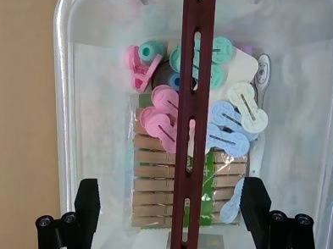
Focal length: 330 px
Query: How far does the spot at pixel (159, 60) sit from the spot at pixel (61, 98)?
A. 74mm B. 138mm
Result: B
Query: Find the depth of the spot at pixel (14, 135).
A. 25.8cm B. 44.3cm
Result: B
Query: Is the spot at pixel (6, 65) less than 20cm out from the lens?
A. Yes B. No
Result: B
